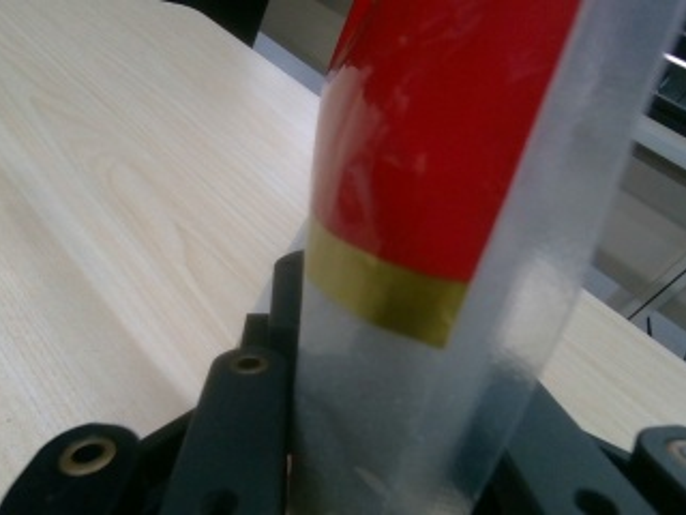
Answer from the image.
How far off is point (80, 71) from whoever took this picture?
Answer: Roughly 38.2 cm from the viewpoint.
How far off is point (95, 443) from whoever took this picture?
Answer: Roughly 6.0 cm from the viewpoint.
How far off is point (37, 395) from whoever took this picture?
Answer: Roughly 16.8 cm from the viewpoint.
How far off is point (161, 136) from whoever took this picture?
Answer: Roughly 35.9 cm from the viewpoint.
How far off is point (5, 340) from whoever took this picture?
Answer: Roughly 17.8 cm from the viewpoint.
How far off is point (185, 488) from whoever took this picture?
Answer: Roughly 5.1 cm from the viewpoint.
